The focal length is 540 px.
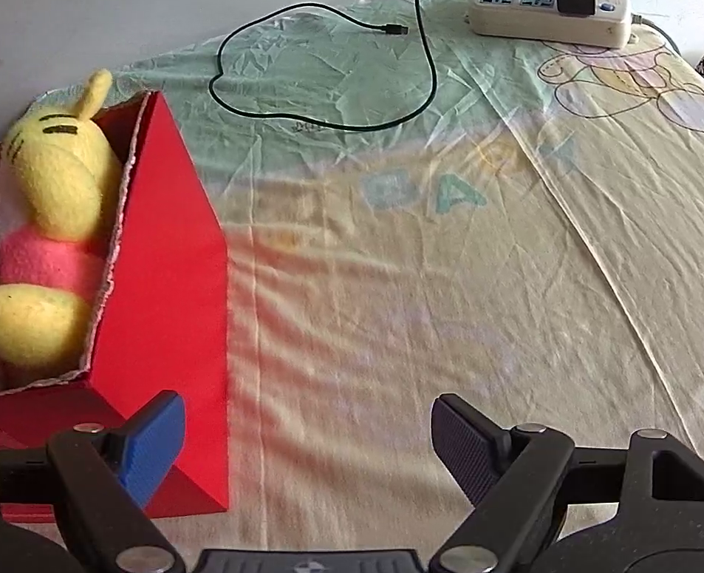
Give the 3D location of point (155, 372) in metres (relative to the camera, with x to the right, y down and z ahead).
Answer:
(-0.077, 0.034, 0.204)

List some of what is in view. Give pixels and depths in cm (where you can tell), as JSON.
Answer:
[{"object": "power strip", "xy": [549, 9], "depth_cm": 45.1}, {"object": "cable", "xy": [334, 126]}]

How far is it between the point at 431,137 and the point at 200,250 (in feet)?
0.655

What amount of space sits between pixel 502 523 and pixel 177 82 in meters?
0.587

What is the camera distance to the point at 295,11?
603 millimetres

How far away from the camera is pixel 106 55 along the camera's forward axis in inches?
24.23

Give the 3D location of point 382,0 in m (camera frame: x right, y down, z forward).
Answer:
(0.041, -0.338, 0.591)

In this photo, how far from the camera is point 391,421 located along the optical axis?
26.5 centimetres

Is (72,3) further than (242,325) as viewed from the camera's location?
Yes

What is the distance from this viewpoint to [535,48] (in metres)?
0.464

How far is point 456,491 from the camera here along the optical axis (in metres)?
0.235

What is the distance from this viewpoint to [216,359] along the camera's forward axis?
0.936 feet

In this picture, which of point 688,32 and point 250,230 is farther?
point 688,32

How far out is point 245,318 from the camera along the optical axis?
12.73 inches

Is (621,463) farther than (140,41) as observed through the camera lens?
No

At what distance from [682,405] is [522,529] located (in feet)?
0.740

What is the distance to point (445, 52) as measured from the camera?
0.485 meters

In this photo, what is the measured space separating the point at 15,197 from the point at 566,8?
46.9cm
